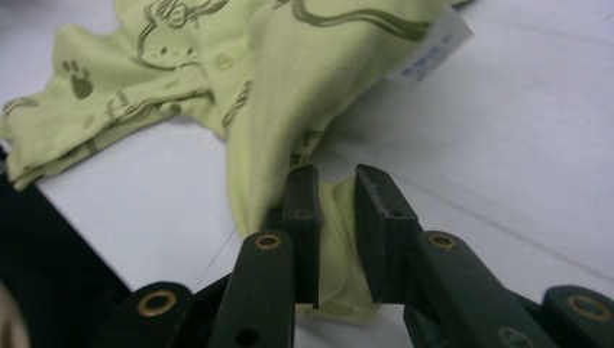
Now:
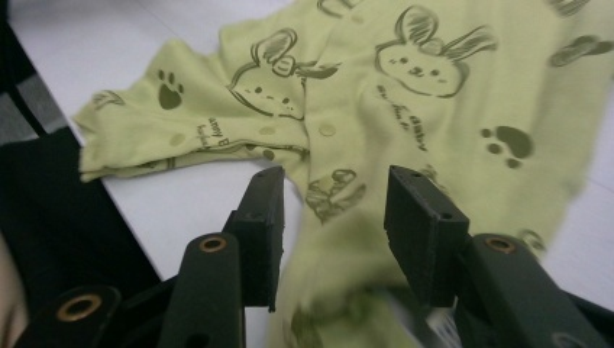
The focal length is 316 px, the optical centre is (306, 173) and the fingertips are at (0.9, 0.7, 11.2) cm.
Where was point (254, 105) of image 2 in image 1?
[156, 64]
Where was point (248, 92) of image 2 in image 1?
[155, 56]
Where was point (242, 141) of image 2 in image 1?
[147, 102]
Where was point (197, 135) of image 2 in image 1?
[106, 111]
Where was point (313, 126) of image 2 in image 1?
[210, 63]
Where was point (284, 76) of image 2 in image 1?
[180, 26]
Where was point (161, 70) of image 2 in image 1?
[64, 61]
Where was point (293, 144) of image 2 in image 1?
[195, 89]
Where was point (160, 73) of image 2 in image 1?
[64, 64]
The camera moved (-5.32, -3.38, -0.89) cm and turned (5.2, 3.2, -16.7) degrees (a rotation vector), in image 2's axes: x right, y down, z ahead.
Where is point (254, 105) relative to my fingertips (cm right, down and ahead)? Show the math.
Match in image 1: (156, 64)
Lens distortion: small
Corrected for the turn = (156, 64) rotated by (-5.2, -3.2, 16.7) degrees = (173, 52)
Disparity in x = 173 - 254 = -81 px
Pixels from centre = 173 - 306 = -133 px
Depth = (focal length * move right - pixels from centre * move ahead) / disparity = (316 * (-5.32) - (-133) * (-0.89)) / (-81) = (-1681.12 - 118.37) / (-81) = -1799.49 / (-81) = 22.2 cm
Right of the camera = (x - centre x) * depth / focal length = (254 - 306) * 22.2 / 316 = -3.7 cm
Down from the camera = (y - centre y) * depth / focal length = (105 - 173) * 22.2 / 316 = -4.8 cm
Offset = (right, down, depth) - fingertips = (-3.7, -4.8, 22.2) - (0.9, 0.7, 11.2) = (-4.6, -5.5, 11.0) cm
Between the fingers? no
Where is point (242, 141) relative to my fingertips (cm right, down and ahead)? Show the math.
Match in image 1: (147, 102)
Lens distortion: small
Corrected for the turn = (147, 102) rotated by (-5.2, -3.2, 16.7) degrees = (152, 85)
Disparity in x = 152 - 242 = -90 px
Pixels from centre = 152 - 306 = -154 px
Depth = (focal length * move right - pixels from centre * move ahead) / disparity = (316 * (-5.32) - (-154) * (-0.89)) / (-90) = (-1681.12 - 137.06) / (-90) = -1818.18 / (-90) = 20.2 cm
Right of the camera = (x - centre x) * depth / focal length = (242 - 306) * 20.2 / 316 = -4.1 cm
Down from the camera = (y - centre y) * depth / focal length = (141 - 173) * 20.2 / 316 = -2.0 cm
Offset = (right, down, depth) - fingertips = (-4.1, -2.0, 20.2) - (0.9, 0.7, 11.2) = (-5.0, -2.7, 9.0) cm
Between the fingers? no
